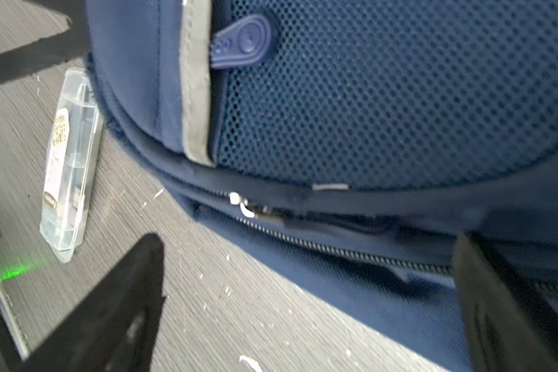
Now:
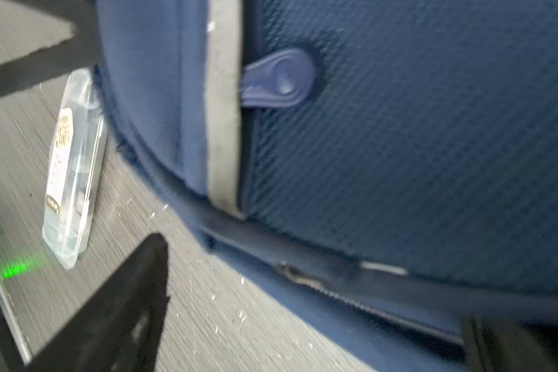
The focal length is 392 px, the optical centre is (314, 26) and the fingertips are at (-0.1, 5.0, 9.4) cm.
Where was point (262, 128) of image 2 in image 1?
[230, 87]
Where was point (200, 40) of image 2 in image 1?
[176, 12]
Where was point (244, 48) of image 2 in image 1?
[214, 18]
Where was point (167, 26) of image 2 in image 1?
[148, 8]
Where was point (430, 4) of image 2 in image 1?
out of view
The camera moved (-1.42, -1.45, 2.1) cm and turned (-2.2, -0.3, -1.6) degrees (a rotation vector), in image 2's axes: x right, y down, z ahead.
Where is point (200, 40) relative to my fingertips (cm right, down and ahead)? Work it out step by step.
In image 1: (176, 12)
Lens distortion: small
Corrected for the turn = (176, 12) rotated by (2.2, 0.3, 1.6) degrees = (179, -7)
Shift in y = -7 - 40 = -47 px
Pixels from centre = -7 - 26 = -33 px
Depth = (focal length * move down - pixels from centre * move ahead) / shift = (392 * (-1.45) - (-33) * 2.1) / (-47) = (-568.4 - (-69.3)) / (-47) = -499.1 / (-47) = 10.6 cm
Right of the camera = (x - centre x) * depth / focal length = (200 - 314) * 10.6 / 392 = -3.1 cm
Down from the camera = (y - centre y) * depth / focal length = (40 - 26) * 10.6 / 392 = 0.4 cm
Offset = (right, down, depth) - fingertips = (-3.1, 0.4, 10.6) - (-0.1, 5.0, 9.4) = (-3.0, -4.6, 1.2) cm
Is that point where the fingertips would close? no
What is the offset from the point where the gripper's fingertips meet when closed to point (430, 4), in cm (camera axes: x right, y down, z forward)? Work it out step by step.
In image 1: out of view, so can't triangulate
Depth by eye ~ 7.6 cm
Right of the camera = (x - centre x) * depth / focal length = (430 - 314) * 7.6 / 392 = 2.2 cm
Down from the camera = (y - centre y) * depth / focal length = (4 - 26) * 7.6 / 392 = -0.4 cm
Offset = (right, down, depth) - fingertips = (2.2, -0.4, 7.6) - (-0.1, 5.0, 9.4) = (2.3, -5.4, -1.8) cm
Is that point where the fingertips would close? no
